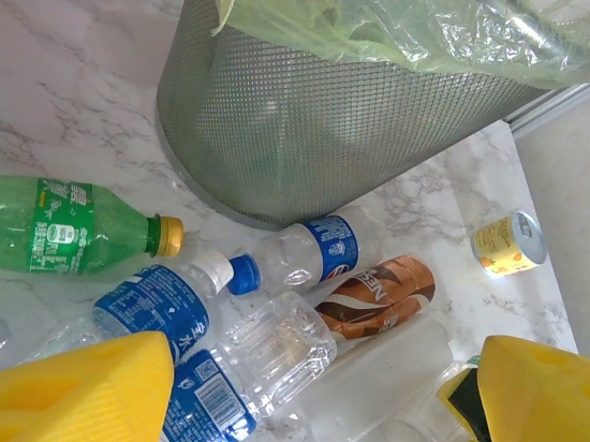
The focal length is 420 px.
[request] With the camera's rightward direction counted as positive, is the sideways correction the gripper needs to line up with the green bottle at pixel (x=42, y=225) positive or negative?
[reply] negative
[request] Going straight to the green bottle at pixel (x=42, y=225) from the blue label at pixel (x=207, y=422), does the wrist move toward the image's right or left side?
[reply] left
